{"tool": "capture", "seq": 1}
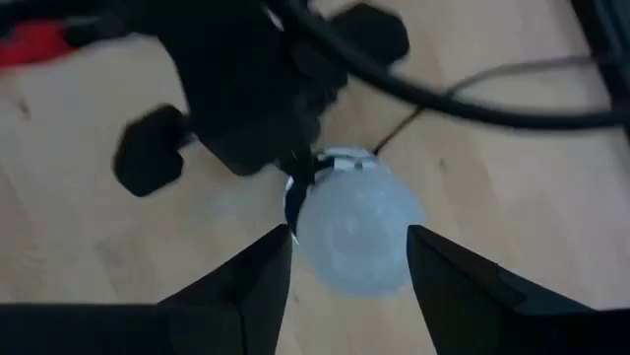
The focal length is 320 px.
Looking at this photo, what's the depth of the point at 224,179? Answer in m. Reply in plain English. Relative to the camera, the point at 224,179 sits at a depth of 0.28 meters.
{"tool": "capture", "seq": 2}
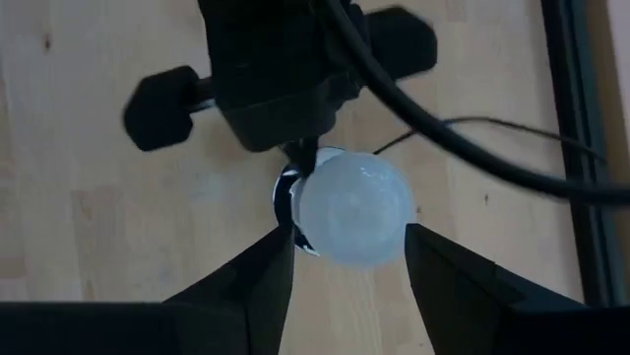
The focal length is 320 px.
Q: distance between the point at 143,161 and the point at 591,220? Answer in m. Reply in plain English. The vector from the point at 143,161 to the point at 591,220 has a length of 0.43 meters.
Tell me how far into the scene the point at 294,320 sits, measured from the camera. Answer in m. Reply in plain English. From where the picture was taken, the point at 294,320 is about 0.29 meters away.
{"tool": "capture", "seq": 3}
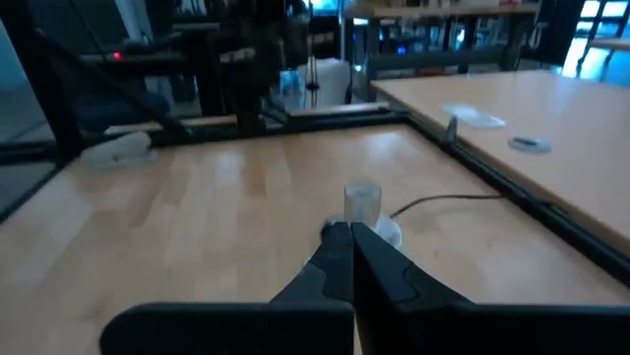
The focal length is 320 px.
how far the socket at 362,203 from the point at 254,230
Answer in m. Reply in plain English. A straight line from the socket at 362,203 to the point at 254,230 would be 0.17 meters long.
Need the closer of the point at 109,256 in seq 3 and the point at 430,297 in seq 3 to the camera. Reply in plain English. Between the point at 109,256 in seq 3 and the point at 430,297 in seq 3, the lens is nearest to the point at 430,297 in seq 3.
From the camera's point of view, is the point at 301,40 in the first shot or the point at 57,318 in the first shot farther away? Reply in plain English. Between the point at 57,318 in the first shot and the point at 301,40 in the first shot, the greater distance from the camera belongs to the point at 301,40 in the first shot.
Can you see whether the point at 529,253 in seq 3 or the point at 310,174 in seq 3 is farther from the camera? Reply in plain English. Of the two, the point at 529,253 in seq 3 and the point at 310,174 in seq 3, the farther is the point at 310,174 in seq 3.
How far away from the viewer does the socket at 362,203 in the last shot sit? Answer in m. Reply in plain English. From the lens, the socket at 362,203 in the last shot is about 0.32 meters away.
